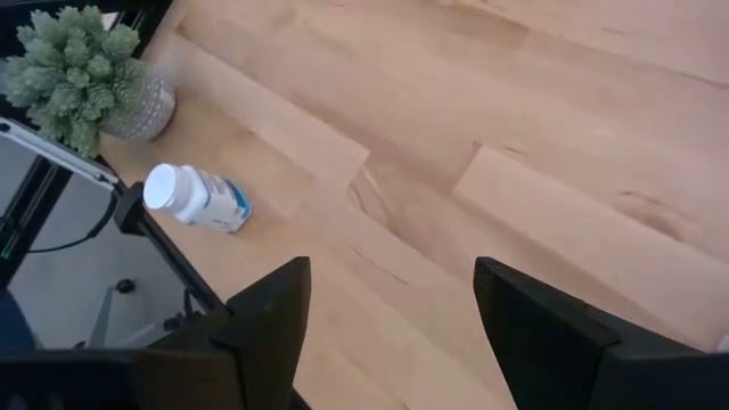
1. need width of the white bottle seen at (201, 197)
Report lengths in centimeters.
4.6 cm
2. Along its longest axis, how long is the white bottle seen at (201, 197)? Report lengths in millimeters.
92 mm
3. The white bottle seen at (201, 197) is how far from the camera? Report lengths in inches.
12.2 in
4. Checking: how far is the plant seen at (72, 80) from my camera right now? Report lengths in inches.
13.7 in
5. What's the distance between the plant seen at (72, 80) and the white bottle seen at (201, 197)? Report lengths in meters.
0.185 m
